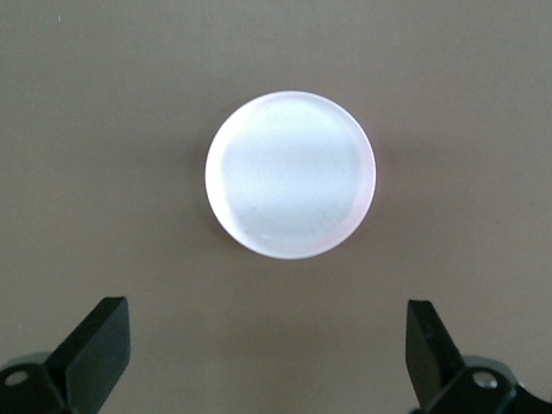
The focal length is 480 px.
[request] Depth reading at the plate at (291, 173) (cm)?
[reply] 53.1cm
